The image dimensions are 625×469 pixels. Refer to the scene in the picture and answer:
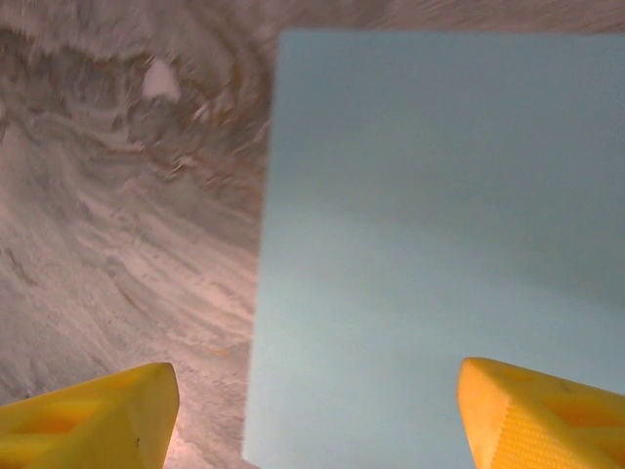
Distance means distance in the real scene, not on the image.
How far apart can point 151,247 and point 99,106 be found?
75 mm

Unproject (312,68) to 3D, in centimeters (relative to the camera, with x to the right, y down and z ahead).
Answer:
(-0.1, -6.0, 13.8)

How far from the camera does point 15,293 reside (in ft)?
0.832

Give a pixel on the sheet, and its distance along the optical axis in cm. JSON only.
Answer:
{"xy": [439, 225], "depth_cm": 12.9}

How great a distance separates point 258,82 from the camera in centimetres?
14.8

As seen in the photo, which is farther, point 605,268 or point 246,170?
point 246,170

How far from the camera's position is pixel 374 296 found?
0.144 meters

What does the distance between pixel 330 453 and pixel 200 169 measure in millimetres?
138

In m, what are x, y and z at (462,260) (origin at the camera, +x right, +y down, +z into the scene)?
(0.050, 0.009, 0.128)

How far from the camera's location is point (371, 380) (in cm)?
15.2

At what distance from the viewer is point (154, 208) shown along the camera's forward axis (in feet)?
0.603

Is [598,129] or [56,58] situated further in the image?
[56,58]

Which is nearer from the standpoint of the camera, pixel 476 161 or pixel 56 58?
pixel 476 161

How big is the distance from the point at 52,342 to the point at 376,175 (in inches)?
9.44

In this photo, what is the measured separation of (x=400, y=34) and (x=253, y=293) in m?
0.116

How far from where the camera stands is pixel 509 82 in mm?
113

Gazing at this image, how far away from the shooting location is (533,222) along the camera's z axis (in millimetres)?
117

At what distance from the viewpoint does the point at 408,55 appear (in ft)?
0.405
